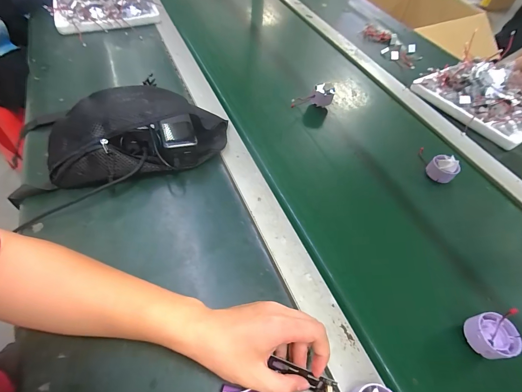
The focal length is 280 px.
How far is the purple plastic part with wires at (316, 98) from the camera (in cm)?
59.8
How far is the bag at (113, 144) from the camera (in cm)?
44.9
